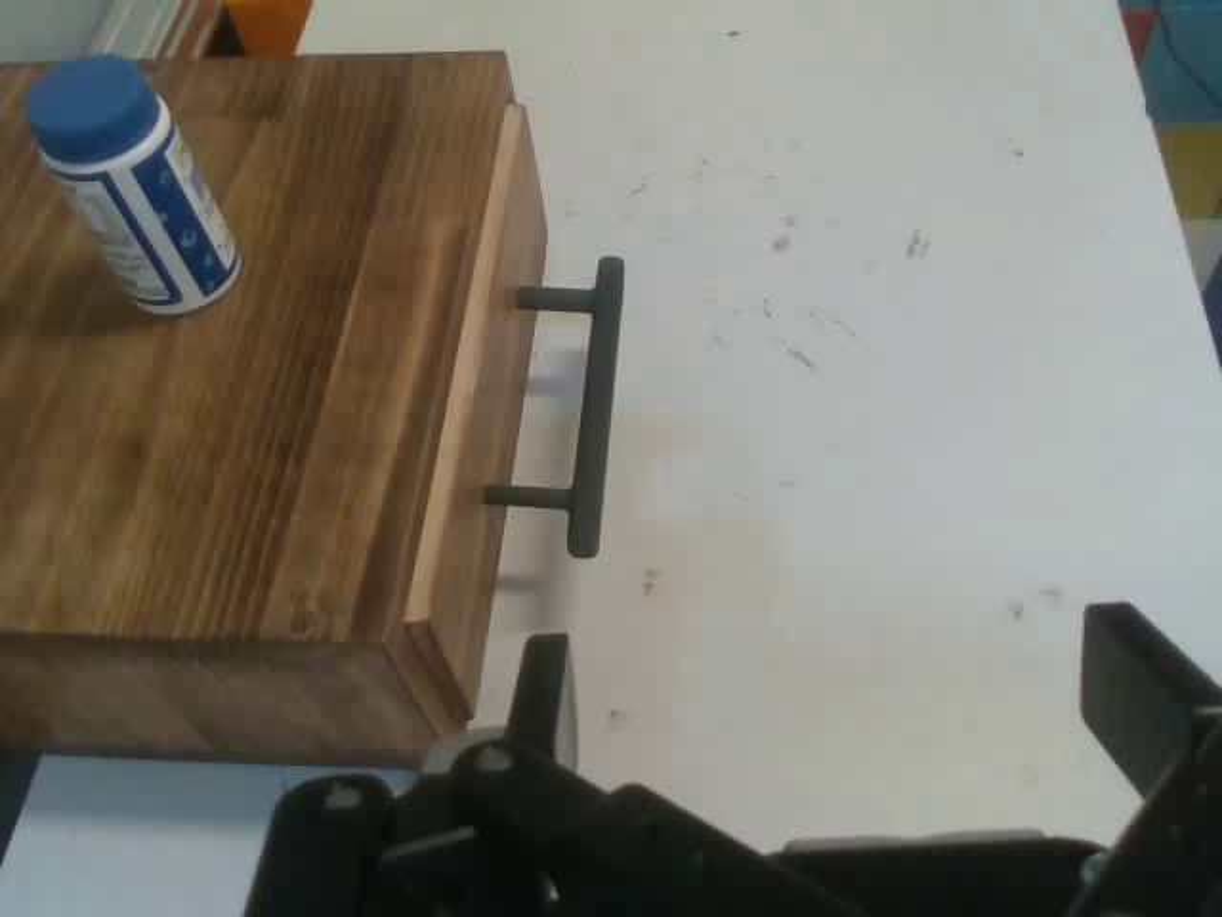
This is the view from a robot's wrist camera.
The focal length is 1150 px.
in camera coordinates (x right, y down, z forward), what is the position of the handle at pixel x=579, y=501? use inches.
Answer:
[-0.6, 0.8, 21.4]
I need the 3D location of the bottle in the camera's coordinate frame (x right, y down, z forward). What is it in inches?
Answer:
[-7.7, -4.8, 17.9]
